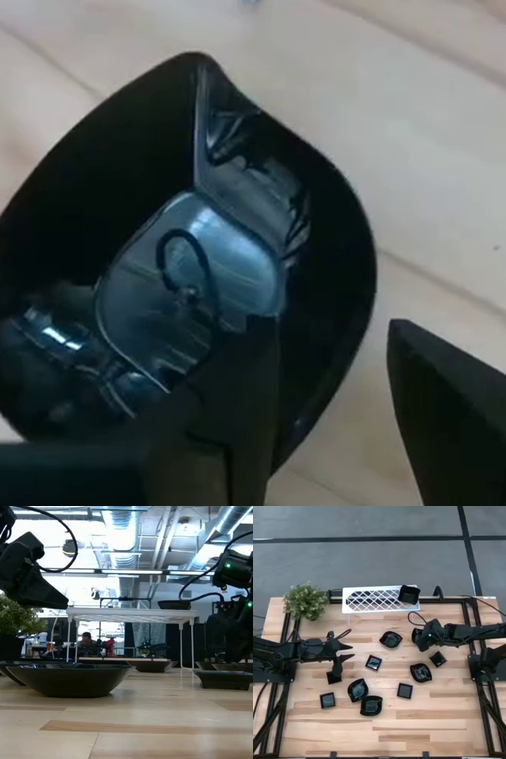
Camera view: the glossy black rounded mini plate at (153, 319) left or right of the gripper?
It's left for the glossy black rounded mini plate at (153, 319).
